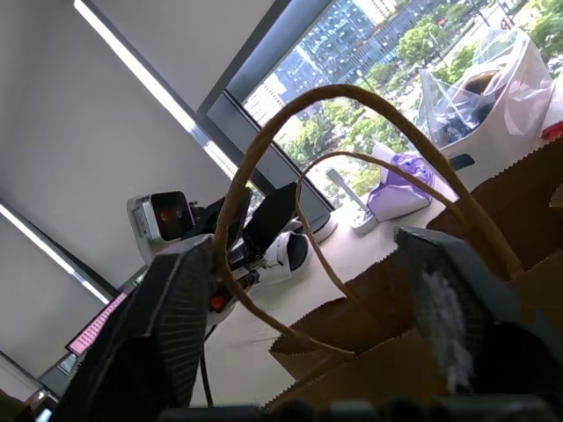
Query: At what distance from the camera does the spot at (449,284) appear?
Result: 76 mm
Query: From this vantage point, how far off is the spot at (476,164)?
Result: 445 mm
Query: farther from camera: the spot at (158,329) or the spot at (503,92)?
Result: The spot at (503,92)
